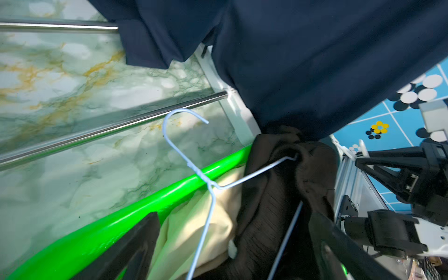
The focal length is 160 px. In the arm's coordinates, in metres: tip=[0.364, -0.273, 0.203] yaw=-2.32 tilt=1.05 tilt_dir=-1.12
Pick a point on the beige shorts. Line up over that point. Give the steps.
Beige shorts: pixel (193, 225)
Spot straight below the gripper: (170, 218)
Offset right in the image ≈ 0.017 m
Offset up in the image ≈ -0.007 m
Image right, in the arm's axes = (cos(yaw), sin(yaw)) = (cos(-2.32), sin(-2.32)) = (-0.681, -0.732)
Image up, in the arm's axes = (-sin(yaw), cos(yaw)) = (0.732, -0.681)
Move = offset right × image right + offset up × image up = 0.017 × (-0.681, -0.732) + (-0.007) × (0.732, -0.681) = (-0.017, -0.008) m
Goal = tip + move = (0.364, -0.273) + (-0.017, -0.008) = (0.347, -0.281) m
Distance to move = √((-0.017)² + (-0.008)²) = 0.019 m
Already lined up (within 0.02 m)? 0.019 < 0.02, so yes
